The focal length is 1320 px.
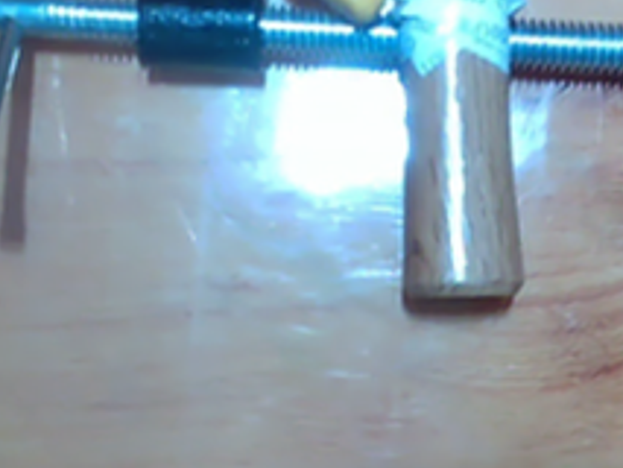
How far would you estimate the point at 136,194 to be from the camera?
43.4 cm

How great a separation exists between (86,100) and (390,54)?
100 mm

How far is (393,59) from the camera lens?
1.375 ft

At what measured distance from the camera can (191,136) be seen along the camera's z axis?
0.43 meters

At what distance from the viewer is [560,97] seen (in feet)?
1.41

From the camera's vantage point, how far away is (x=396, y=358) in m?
0.43

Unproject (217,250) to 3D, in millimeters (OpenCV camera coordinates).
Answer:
(-30, 5, 432)

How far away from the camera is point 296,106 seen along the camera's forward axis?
1.422 ft

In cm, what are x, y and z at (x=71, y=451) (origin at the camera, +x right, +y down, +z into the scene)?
(-7.8, 7.1, 43.2)

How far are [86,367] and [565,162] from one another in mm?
170

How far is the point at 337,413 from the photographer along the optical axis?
0.43m

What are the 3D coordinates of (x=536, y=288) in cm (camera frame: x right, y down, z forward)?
(7.3, 1.8, 42.8)

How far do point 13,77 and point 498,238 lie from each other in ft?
0.55

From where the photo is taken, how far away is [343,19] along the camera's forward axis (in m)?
0.41

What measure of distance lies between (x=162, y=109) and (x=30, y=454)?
0.394 feet

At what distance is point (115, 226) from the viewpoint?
0.43 meters
